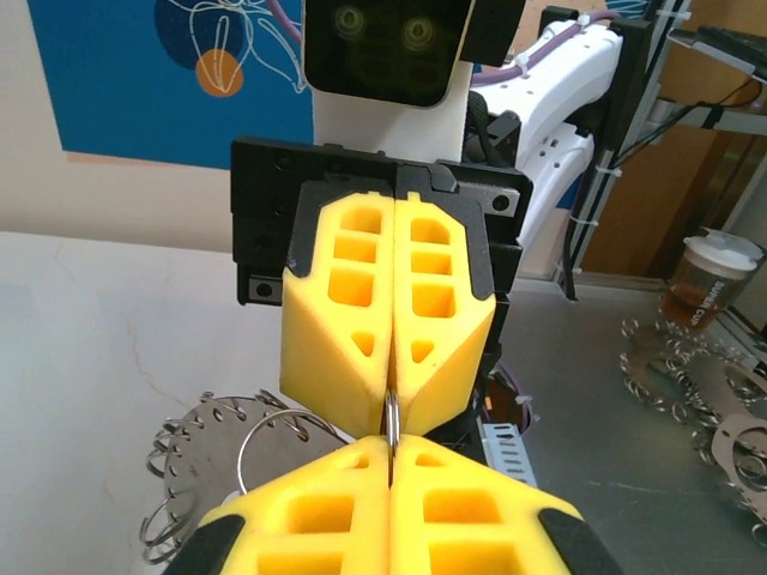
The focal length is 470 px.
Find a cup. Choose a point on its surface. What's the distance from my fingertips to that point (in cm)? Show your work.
Where the fingertips would meet: pixel (392, 462), depth: about 9.4 cm
Cup: pixel (702, 282), depth: about 69.3 cm
Forward = object depth - fingertip depth = 69.3 - 9.4 = 59.9 cm
Right of the fingertips: about 47.2 cm
Down from the fingertips: about -4.2 cm
Distance = sqrt(forward^2 + right^2 + down^2) = sqrt(59.9^2 + 47.2^2 + (-4.2)^2) = 76.4 cm
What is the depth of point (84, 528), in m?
0.372
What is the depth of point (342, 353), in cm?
9.6
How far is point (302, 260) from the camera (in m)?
0.110
